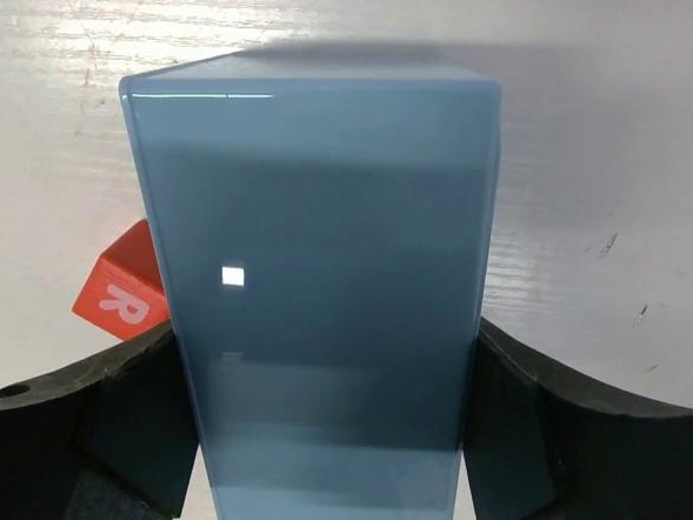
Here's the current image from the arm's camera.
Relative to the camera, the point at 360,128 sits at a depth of 83 mm.
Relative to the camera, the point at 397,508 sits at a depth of 131 mm.
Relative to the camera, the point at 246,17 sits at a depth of 142 mm.
